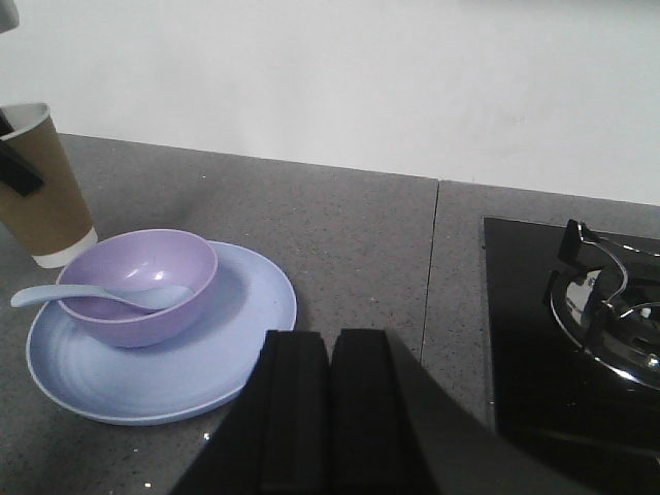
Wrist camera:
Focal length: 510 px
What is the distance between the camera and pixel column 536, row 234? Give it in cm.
approximately 62.0 centimeters
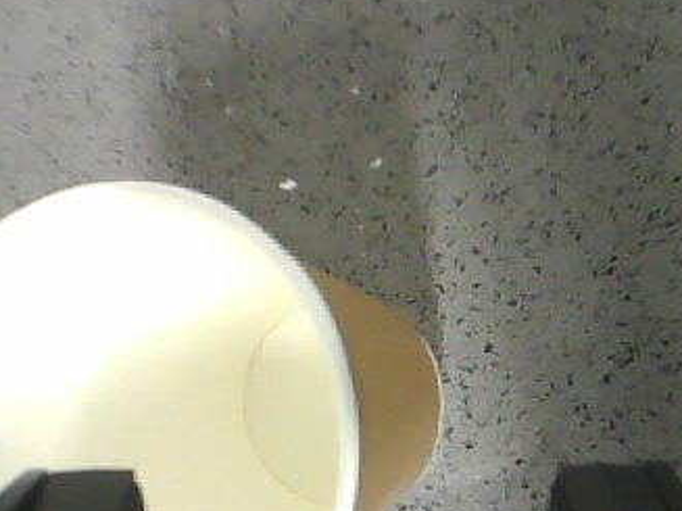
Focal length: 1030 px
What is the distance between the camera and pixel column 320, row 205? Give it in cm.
approximately 30.6 centimeters
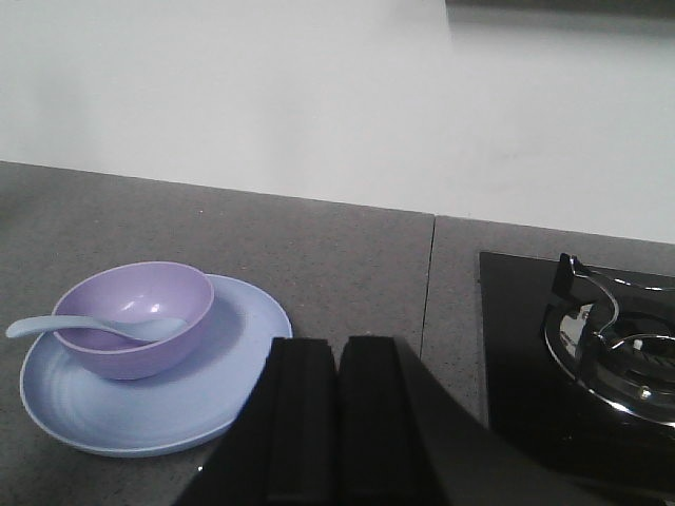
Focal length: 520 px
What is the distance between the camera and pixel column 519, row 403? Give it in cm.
approximately 44.9 centimeters
